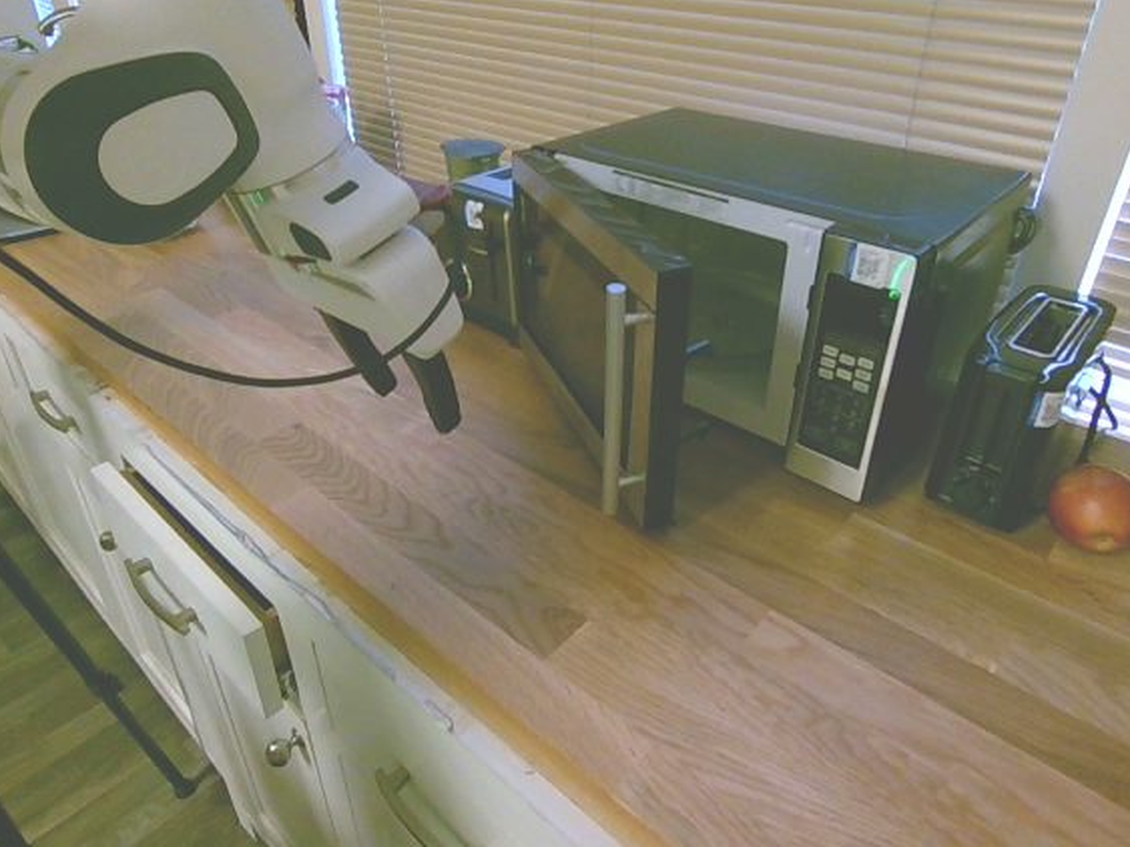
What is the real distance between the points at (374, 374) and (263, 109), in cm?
25.0
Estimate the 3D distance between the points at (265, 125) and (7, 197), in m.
0.138
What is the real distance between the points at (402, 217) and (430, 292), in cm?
4.7
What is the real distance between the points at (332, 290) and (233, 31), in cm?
17.5
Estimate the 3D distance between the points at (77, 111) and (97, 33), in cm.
4.8
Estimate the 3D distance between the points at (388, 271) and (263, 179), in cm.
8.9
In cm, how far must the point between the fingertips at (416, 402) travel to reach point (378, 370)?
4.4
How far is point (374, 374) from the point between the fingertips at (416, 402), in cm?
4.4
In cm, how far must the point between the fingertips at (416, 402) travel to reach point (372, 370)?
4.6
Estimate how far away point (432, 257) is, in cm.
48.0
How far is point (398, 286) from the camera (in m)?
0.468
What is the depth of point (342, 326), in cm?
60.4
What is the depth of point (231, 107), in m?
0.408
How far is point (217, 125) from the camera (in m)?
0.403
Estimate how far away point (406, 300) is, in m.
0.473
